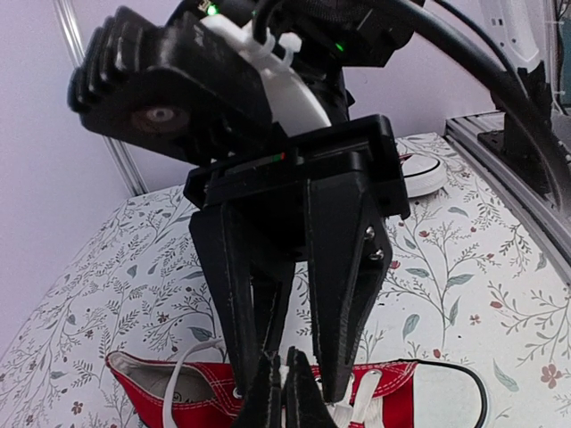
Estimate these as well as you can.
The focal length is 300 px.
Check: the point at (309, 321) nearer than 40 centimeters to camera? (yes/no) Yes
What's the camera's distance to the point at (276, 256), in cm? About 14.2 centimeters
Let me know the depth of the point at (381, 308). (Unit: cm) About 24.5 centimeters
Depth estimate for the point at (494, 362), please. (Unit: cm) About 16.5 centimeters
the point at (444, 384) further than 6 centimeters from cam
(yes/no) Yes
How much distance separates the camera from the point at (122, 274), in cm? About 39.9 centimeters
